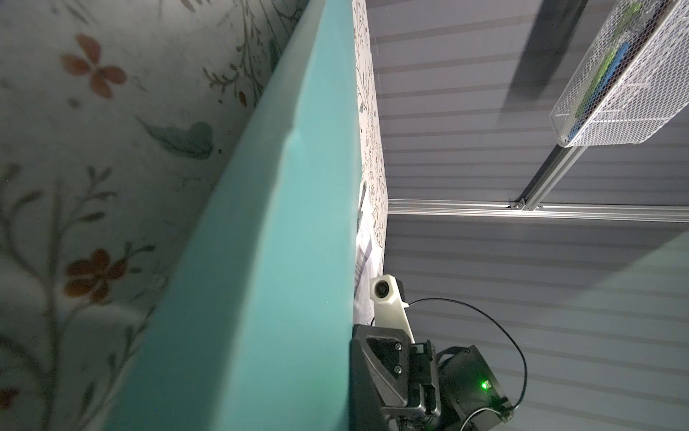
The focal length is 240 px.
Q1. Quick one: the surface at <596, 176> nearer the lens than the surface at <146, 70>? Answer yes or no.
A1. No

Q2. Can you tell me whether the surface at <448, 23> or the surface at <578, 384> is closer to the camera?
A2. The surface at <448, 23>

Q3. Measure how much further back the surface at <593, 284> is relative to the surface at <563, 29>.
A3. 274 mm

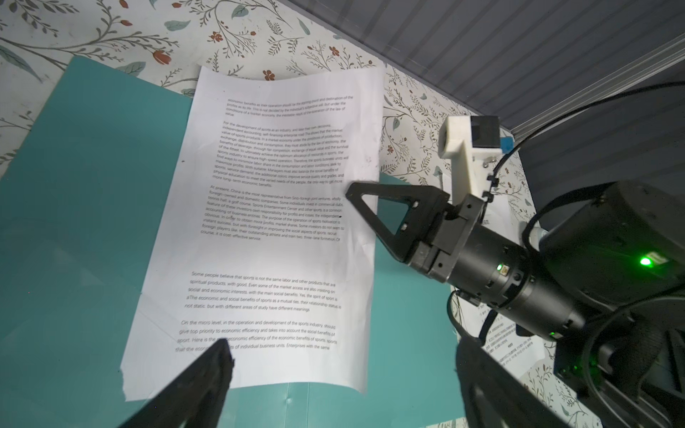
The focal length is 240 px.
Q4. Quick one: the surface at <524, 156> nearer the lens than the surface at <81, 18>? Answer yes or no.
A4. No

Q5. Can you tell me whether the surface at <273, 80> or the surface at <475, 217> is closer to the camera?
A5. The surface at <475, 217>

